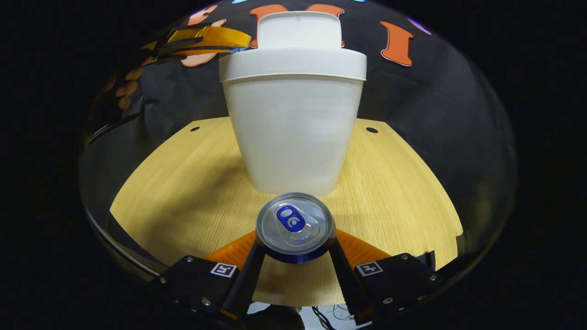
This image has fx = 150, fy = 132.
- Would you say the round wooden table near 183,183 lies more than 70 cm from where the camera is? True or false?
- False
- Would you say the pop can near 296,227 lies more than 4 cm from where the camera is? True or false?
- True
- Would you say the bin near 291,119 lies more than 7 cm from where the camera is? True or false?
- True
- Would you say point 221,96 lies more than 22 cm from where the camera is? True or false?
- True
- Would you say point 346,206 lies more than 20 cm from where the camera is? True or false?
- True
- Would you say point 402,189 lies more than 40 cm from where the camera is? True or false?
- False
